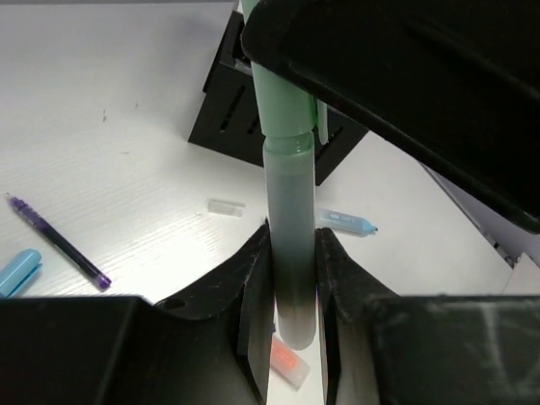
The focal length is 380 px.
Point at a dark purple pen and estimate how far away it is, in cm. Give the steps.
Location: (101, 281)
Edges: (10, 197), (108, 287)
Size in pixels = √((108 - 10)² + (287 - 197)²) = 133 px
Physical size ≈ 11.9 cm
Depth = focal length × physical size / size in pixels = 380 × 11.9 / 133 = 34.0 cm
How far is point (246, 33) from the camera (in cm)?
8.3
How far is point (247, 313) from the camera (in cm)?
6.5
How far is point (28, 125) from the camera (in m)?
0.379
